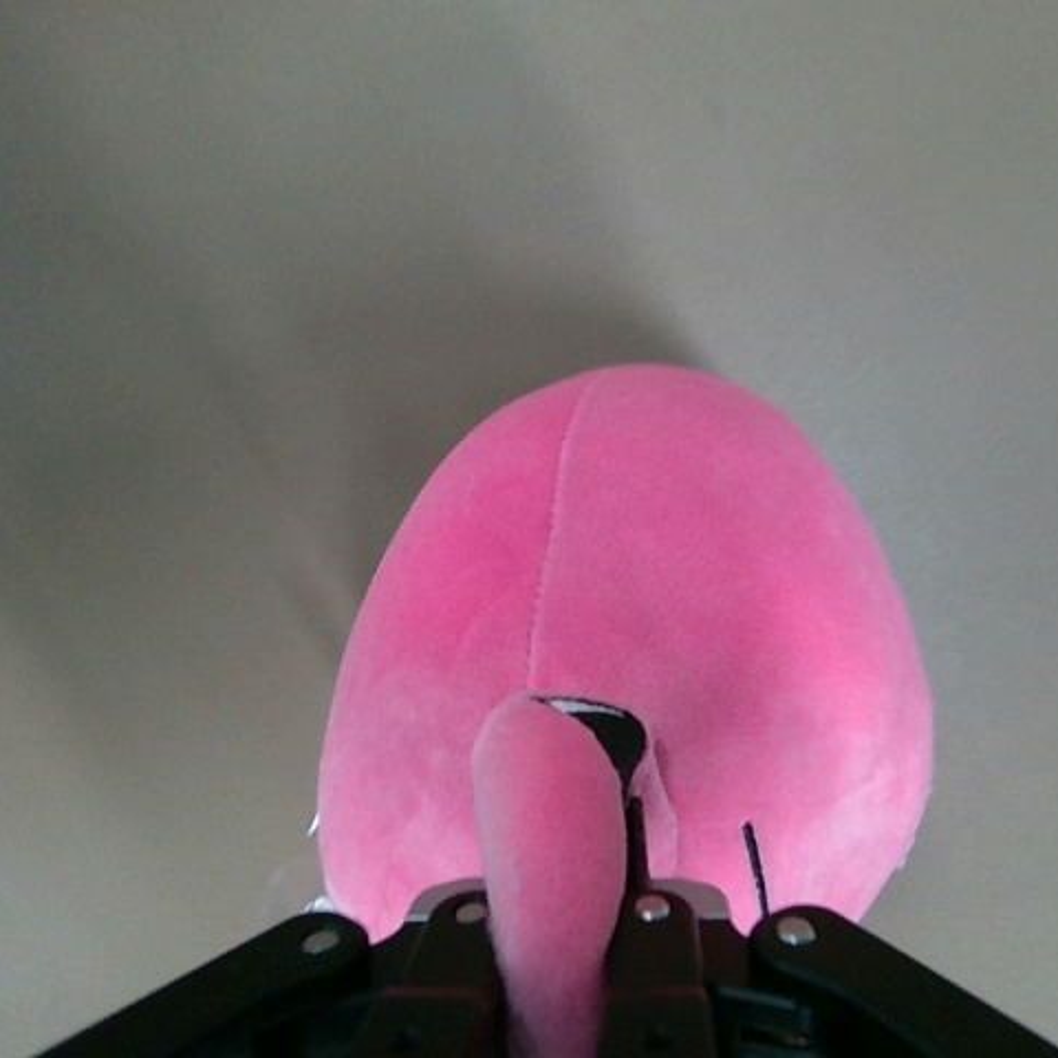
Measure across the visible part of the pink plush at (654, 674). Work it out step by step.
Real size ≈ 13.7 cm
Edges: (320, 847), (882, 557)
Apparent size = √((882 − 320)² + (847 − 557)²) = 632 px
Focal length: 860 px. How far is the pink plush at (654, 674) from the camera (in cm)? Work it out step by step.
Distance from the camera = focal length × real size / apparent size = 860 × 13.7 / 632 = 18.6 cm
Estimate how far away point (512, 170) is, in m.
0.299
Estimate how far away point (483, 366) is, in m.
0.310
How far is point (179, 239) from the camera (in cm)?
30.8
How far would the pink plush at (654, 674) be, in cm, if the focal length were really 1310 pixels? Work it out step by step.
Distance from the camera = focal length × real size / apparent size = 1310 × 13.7 / 632 = 28.4 cm
